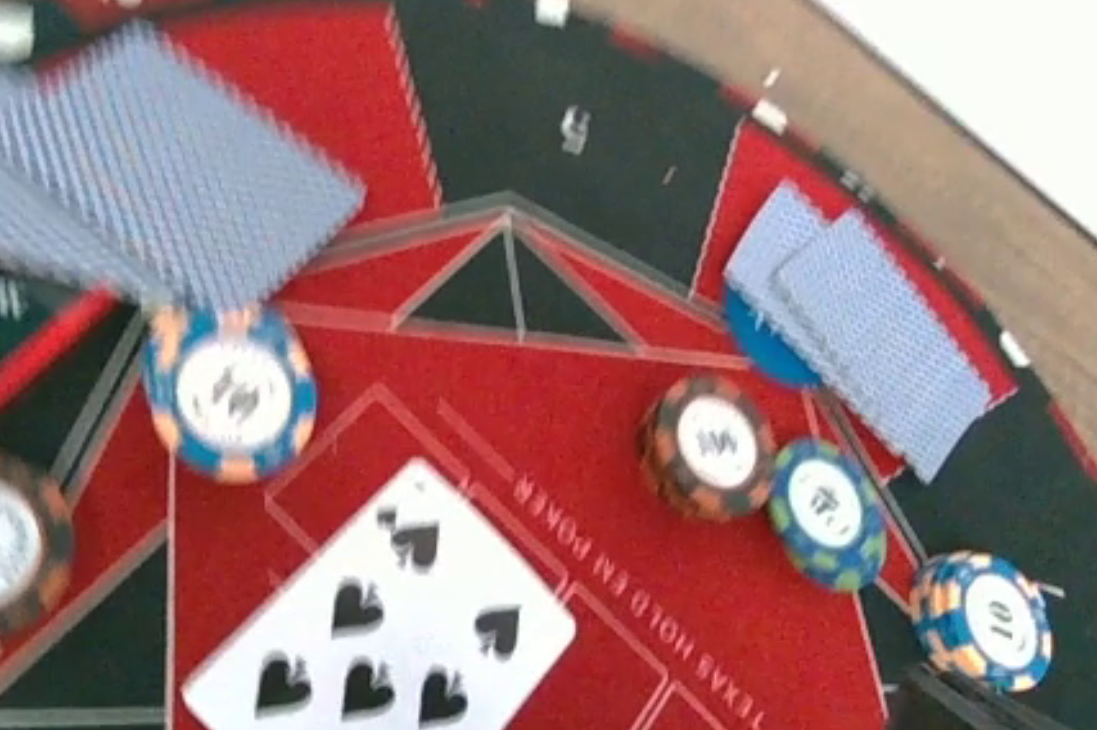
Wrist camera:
Question: Facing the lens head-on, would the card at pixel [371, 682] be off to your right or left?
Answer: right

Question: If something struck the card at pixel [371, 682] on its right as seen in the photo, would the card at pixel [371, 682] move toward the middle or the edge of the frame?
Answer: the edge

Question: Sorting the blue-edged chip at pixel [229, 373] and the card at pixel [371, 682] by pixel row counted from the top, smallest first, which ends up first in the list: the blue-edged chip at pixel [229, 373] or the card at pixel [371, 682]?
Answer: the blue-edged chip

